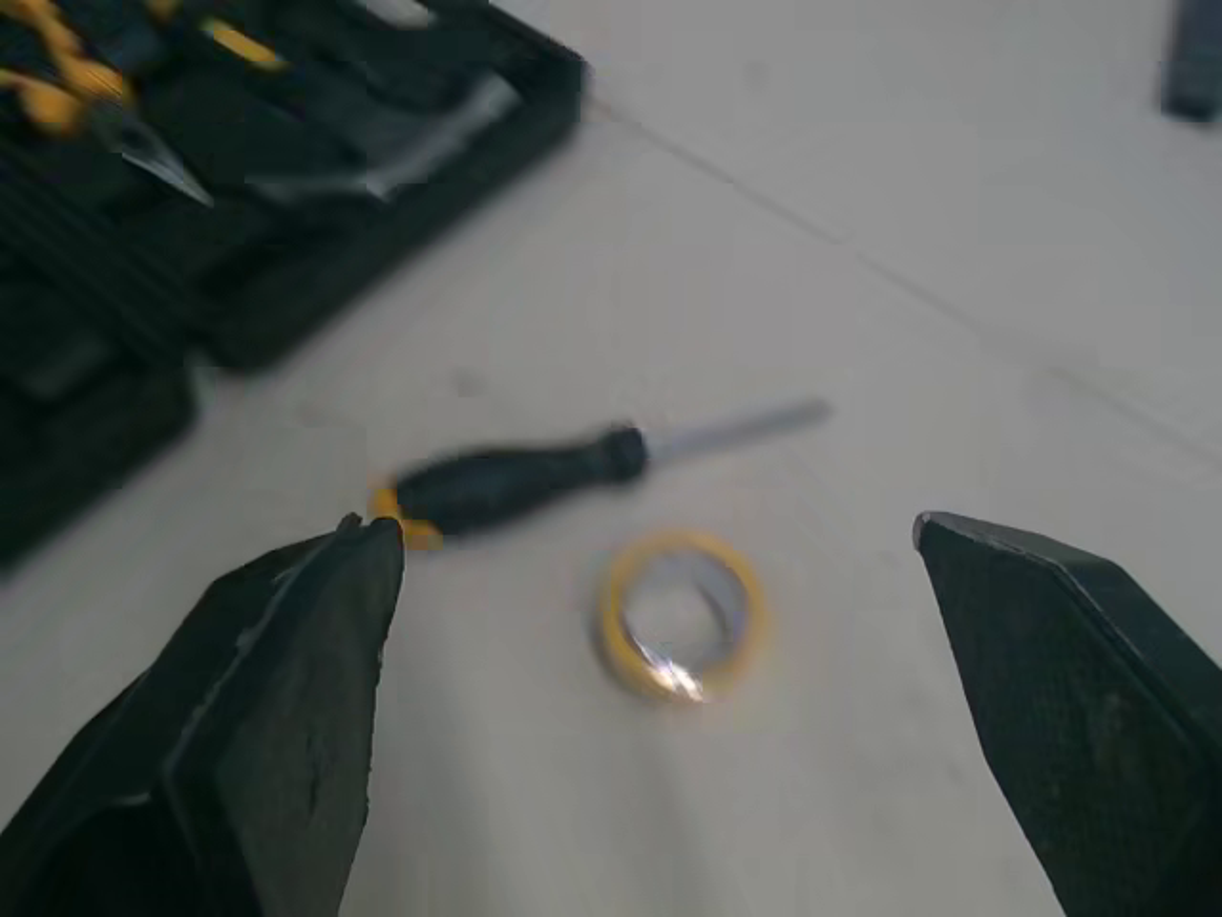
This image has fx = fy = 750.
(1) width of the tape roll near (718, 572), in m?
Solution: I'd put it at 0.046 m.
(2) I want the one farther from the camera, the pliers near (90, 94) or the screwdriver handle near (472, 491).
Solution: The pliers lies farther out.
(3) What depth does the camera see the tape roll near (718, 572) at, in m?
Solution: Approximately 0.224 m.
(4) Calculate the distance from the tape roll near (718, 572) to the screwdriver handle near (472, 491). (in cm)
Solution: About 7.6 cm.
